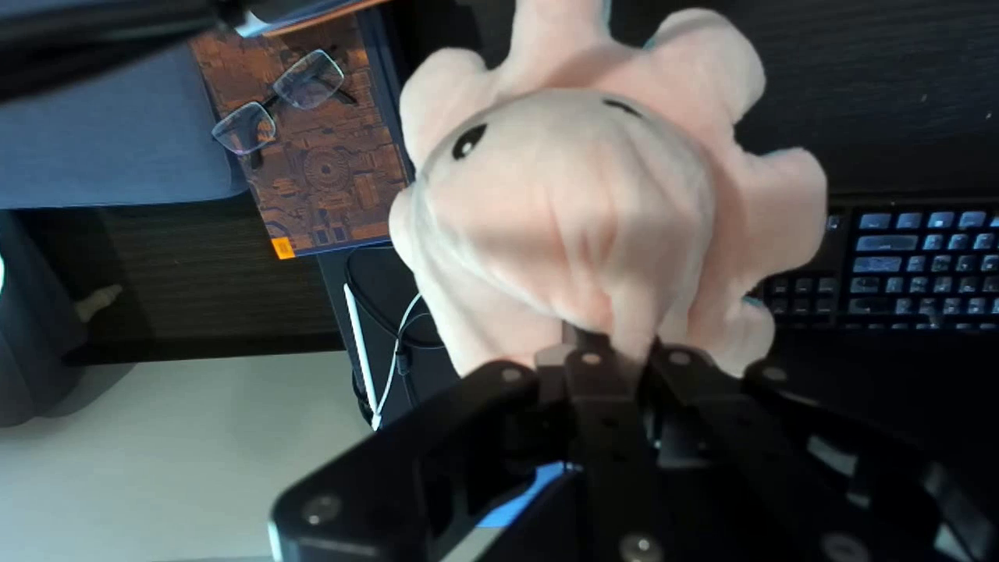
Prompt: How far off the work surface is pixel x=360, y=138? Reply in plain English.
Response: It's 5.1 cm up.

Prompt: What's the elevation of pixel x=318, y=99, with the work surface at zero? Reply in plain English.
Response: It's 5.5 cm up.

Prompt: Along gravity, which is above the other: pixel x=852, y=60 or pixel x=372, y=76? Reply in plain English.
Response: Pixel x=372, y=76 is higher.

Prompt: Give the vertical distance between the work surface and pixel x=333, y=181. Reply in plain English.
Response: Its height is 4.9 cm.

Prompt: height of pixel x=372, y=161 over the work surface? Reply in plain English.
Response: It's 5.1 cm up.

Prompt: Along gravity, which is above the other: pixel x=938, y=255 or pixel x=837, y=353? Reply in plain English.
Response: Pixel x=837, y=353 is higher.

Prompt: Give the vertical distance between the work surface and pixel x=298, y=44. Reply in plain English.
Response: Its height is 5.6 cm.

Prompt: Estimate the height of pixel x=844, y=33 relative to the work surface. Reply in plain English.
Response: Its height is 0.0 cm.

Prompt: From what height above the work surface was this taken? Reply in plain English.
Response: The camera is at 50.9 cm.

